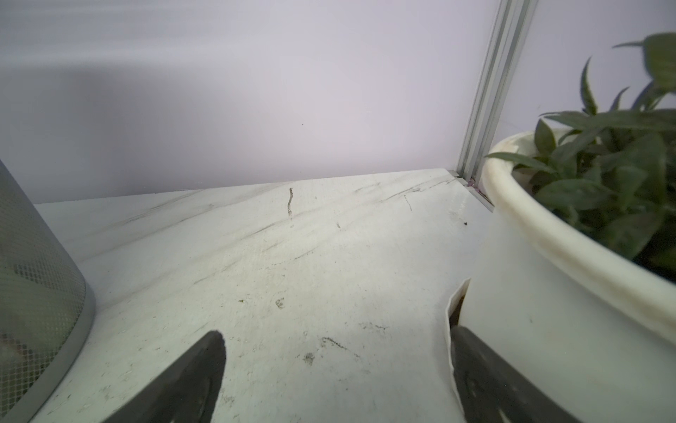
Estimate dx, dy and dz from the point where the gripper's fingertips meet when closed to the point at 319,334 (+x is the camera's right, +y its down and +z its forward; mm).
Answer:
(-11, 52, 106)

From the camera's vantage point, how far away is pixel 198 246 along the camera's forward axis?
28.7cm

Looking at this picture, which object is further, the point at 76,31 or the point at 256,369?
the point at 76,31

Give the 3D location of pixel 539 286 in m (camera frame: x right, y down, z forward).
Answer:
(0.084, 0.031, 0.097)

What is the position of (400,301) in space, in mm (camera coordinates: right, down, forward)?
(62, 85, 223)

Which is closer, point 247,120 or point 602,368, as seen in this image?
point 602,368

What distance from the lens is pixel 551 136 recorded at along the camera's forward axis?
141 millimetres

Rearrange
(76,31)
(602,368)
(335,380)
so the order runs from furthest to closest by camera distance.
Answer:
1. (76,31)
2. (335,380)
3. (602,368)

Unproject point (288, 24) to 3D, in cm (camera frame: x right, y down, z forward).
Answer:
(-6.0, -22.3, 31.5)

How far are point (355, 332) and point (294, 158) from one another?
0.288 m

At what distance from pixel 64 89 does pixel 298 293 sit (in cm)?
40.9

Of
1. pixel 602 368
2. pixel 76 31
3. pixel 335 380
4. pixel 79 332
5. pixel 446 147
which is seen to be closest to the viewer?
pixel 602 368

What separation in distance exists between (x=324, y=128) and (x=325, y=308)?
269mm

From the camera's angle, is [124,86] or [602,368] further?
[124,86]

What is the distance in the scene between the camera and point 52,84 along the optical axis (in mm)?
315

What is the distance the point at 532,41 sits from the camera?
1.056 ft

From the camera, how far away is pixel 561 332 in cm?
9.3

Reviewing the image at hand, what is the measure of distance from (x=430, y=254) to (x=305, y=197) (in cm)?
19.1

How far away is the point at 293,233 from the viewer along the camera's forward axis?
302 millimetres

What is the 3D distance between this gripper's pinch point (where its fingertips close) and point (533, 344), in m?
0.093

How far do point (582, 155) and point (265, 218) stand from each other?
30.5cm

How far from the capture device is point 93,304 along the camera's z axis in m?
0.221

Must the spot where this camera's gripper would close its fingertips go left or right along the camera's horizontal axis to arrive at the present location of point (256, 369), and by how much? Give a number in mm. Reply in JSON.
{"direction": "left", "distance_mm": 58}

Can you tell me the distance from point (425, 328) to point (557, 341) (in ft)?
0.384

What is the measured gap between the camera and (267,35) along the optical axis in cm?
31.9

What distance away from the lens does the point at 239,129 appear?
0.375m

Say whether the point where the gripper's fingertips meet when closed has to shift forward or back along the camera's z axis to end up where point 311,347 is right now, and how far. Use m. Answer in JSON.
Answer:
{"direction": "forward", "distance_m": 0.098}
